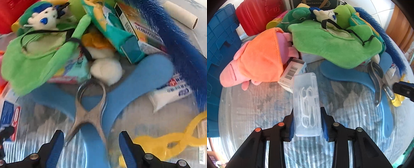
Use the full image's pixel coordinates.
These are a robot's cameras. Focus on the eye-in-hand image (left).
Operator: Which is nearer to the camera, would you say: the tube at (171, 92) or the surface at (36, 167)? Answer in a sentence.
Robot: Of the tube at (171, 92) and the surface at (36, 167), the camera is closer to the surface at (36, 167).
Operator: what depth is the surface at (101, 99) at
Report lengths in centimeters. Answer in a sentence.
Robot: Along the camera's viewing axis, the surface at (101, 99) is 18.4 cm out.
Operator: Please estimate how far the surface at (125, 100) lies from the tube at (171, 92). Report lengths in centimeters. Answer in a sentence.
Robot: The estimated distance from the tube at (171, 92) to the surface at (125, 100) is 7.1 cm.
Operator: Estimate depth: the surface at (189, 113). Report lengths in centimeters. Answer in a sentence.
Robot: The z-distance from the camera to the surface at (189, 113) is 16.1 cm.
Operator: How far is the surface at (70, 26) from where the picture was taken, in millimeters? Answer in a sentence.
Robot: The surface at (70, 26) appears at a camera distance of 231 mm.
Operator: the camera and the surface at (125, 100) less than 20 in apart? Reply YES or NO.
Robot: YES
